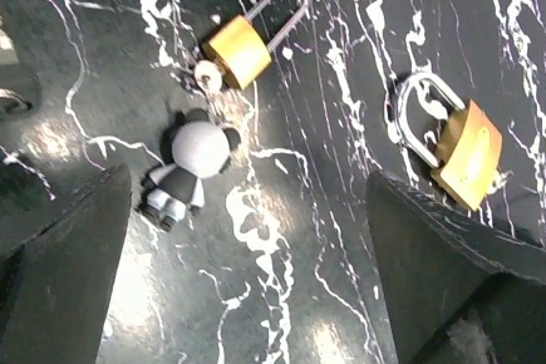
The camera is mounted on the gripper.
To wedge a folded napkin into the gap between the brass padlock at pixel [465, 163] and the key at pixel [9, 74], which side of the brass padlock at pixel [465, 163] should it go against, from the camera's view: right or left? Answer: left
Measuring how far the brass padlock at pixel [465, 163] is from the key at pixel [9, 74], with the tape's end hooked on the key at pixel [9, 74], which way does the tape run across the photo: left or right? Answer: right
